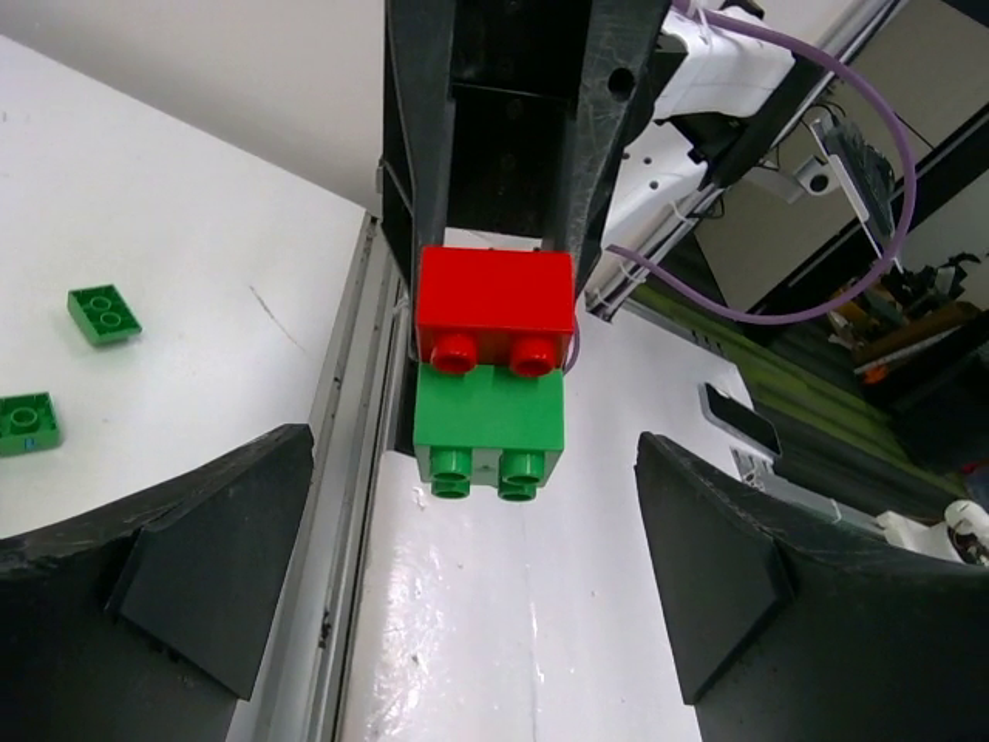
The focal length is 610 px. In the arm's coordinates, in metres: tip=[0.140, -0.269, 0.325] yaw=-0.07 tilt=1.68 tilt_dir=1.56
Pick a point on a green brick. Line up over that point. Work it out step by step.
Green brick: pixel (487, 427)
Where the gripper would land: (469, 444)
Error right in the picture ≈ -0.004 m
Error up in the picture ≈ -0.009 m (as if seen from straight overhead; perspective puts the point's pixel above the landing spot)
Picture right, in the arm's axes = (cos(yaw), sin(yaw)) = (cos(-0.07), sin(-0.07)) = (0.998, -0.070)
Picture up, in the arm's axes = (-sin(yaw), cos(yaw)) = (0.070, 0.998)
Move = error right · picture right + error up · picture up = -0.004 · (0.998, -0.070) + (-0.009) · (0.070, 0.998) = (-0.005, -0.009) m
New position = tip + move = (0.140, -0.269) + (-0.005, -0.009) = (0.135, -0.278) m
Distance to move = √((-0.005)² + (-0.009)²) = 0.010 m
Lined up before moving (within 0.02 m)? 0.010 < 0.02, so yes
